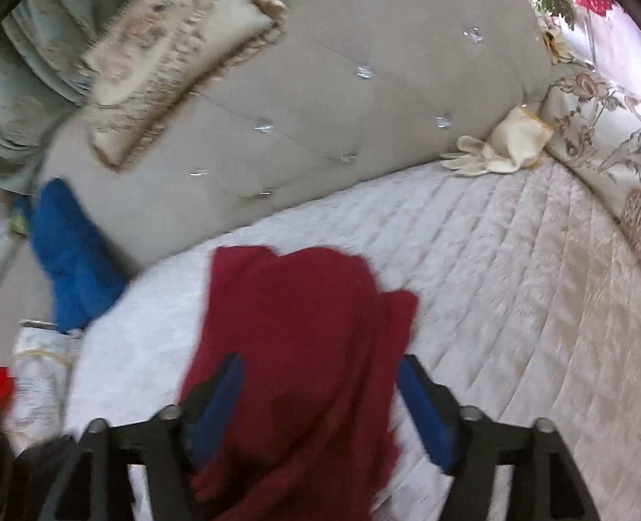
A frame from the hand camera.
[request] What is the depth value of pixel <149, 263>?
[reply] approximately 65.8 cm
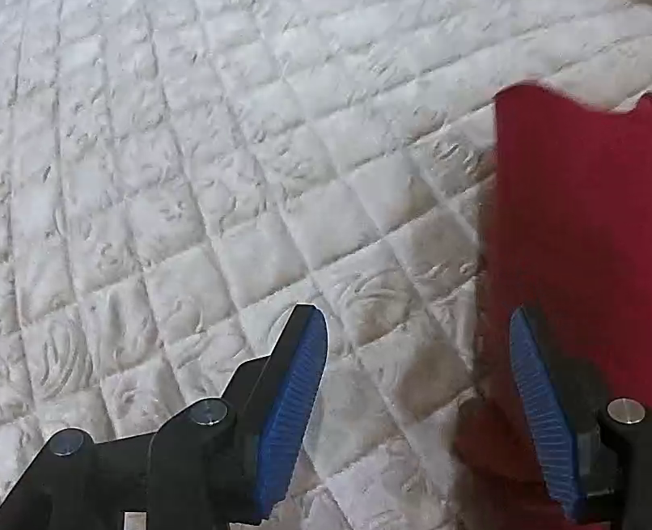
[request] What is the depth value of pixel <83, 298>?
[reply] approximately 18.9 cm
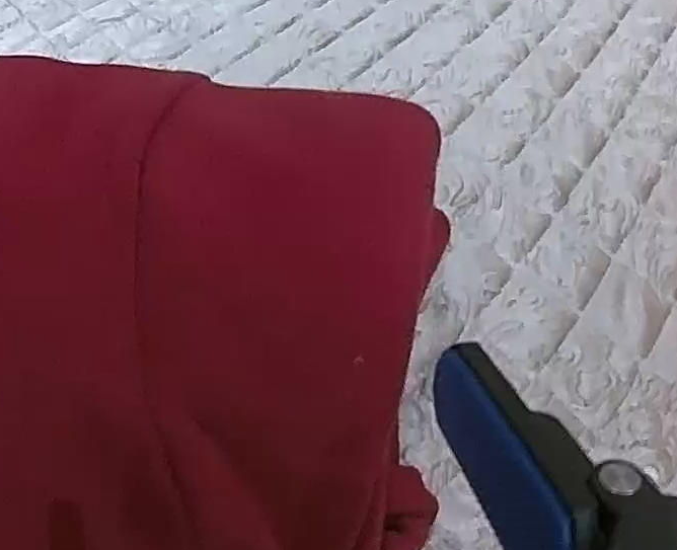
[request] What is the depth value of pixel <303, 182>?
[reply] approximately 17.9 cm
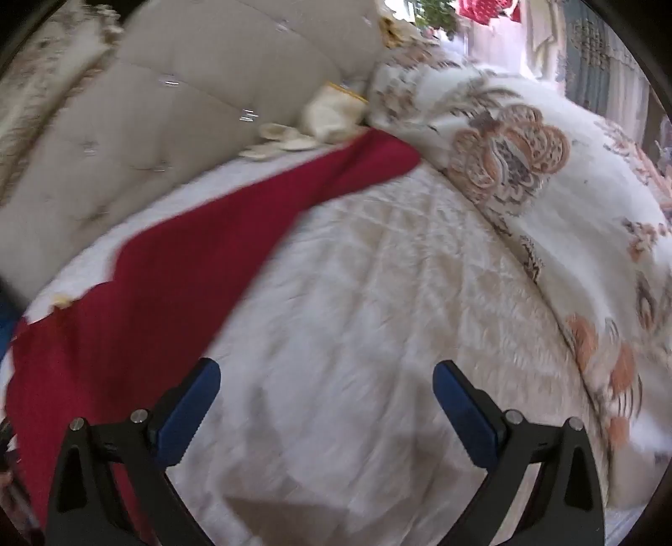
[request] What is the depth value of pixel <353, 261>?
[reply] approximately 19.2 cm
